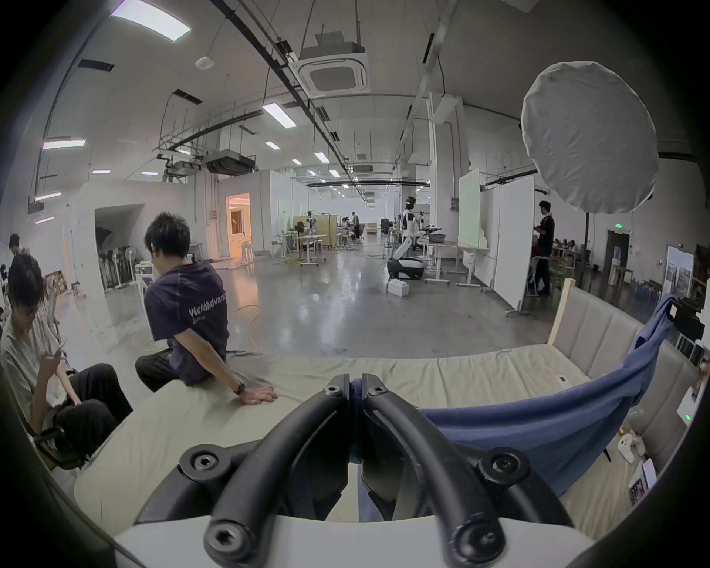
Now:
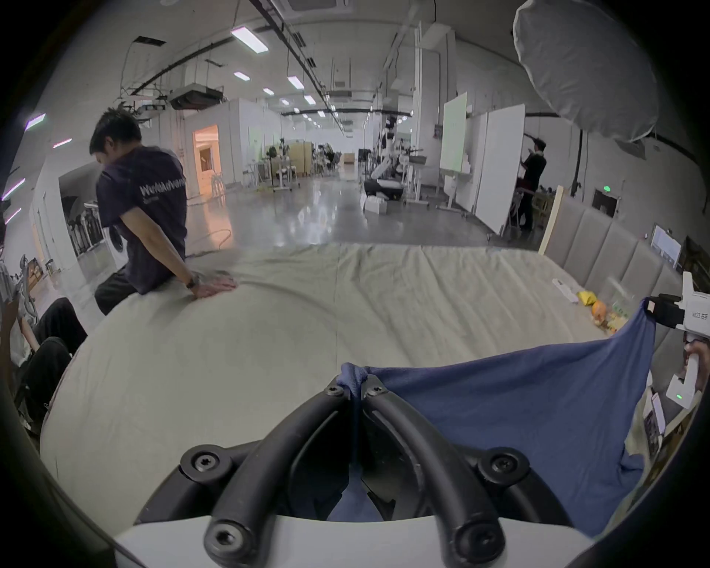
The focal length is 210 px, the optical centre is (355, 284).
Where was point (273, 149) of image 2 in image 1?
[301, 223]
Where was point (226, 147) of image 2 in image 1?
[257, 216]
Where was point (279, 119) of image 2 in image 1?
[306, 190]
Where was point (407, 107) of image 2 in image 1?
[424, 177]
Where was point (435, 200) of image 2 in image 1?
[455, 275]
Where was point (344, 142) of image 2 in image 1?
[366, 211]
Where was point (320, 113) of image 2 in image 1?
[344, 185]
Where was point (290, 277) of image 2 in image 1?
hidden
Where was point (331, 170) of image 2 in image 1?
[355, 242]
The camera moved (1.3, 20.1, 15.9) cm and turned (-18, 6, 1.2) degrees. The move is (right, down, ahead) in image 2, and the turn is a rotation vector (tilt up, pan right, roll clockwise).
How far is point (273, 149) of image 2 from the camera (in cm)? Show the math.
Match in image 1: (301, 223)
Lens distortion: too large to triangulate
Depth ~ 455.8 cm
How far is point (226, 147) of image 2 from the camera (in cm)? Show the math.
Match in image 1: (257, 216)
Lens distortion: too large to triangulate
Depth ~ 473.7 cm
